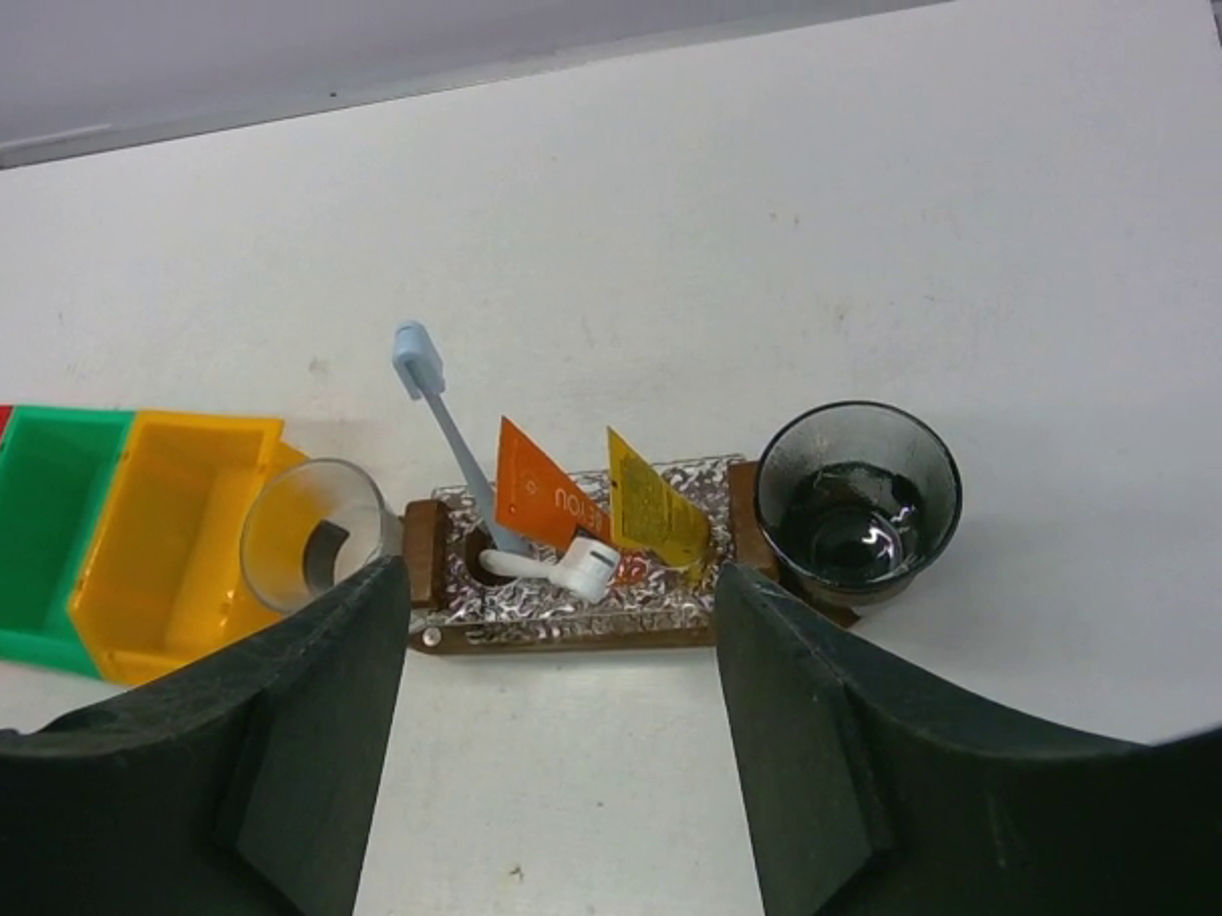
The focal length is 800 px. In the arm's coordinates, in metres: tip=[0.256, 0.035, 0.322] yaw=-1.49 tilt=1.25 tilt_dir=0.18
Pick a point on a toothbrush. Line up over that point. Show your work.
Toothbrush: pixel (419, 363)
Spot straight below the gripper: (735, 715)
Gap right in the image: about -0.097 m
Gap up in the image: about 0.124 m
Image right, in the arm's axes = (cos(yaw), sin(yaw)) = (cos(-1.49), sin(-1.49)) = (0.081, -0.997)
Image up, in the arm's axes = (-sin(yaw), cos(yaw)) = (0.997, 0.081)
Move = gap right * image right + gap up * image up = -0.097 * (0.081, -0.997) + 0.124 * (0.997, 0.081) = (0.116, 0.107) m
Goal = tip + move = (0.256, 0.035) + (0.116, 0.107) = (0.372, 0.142) m
Length of the move = sqrt(0.116^2 + 0.107^2) = 0.158 m
Lined up already (within 0.02 m)? 0.158 >= 0.02, so no
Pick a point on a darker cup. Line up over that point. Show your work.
Darker cup: pixel (856, 482)
Spot straight below the gripper: (735, 715)
Gap right in the image: about 0.074 m
Gap up in the image: about 0.102 m
Image right, in the arm's axes = (cos(yaw), sin(yaw)) = (cos(-1.49), sin(-1.49)) = (0.081, -0.997)
Image up, in the arm's axes = (-sin(yaw), cos(yaw)) = (0.997, 0.081)
Move = gap right * image right + gap up * image up = 0.074 * (0.081, -0.997) + 0.102 * (0.997, 0.081) = (0.108, -0.066) m
Goal = tip + move = (0.256, 0.035) + (0.108, -0.066) = (0.364, -0.031) m
Length of the move = sqrt(0.108^2 + (-0.066)^2) = 0.127 m
Lined up already (within 0.02 m)? 0.127 >= 0.02, so no
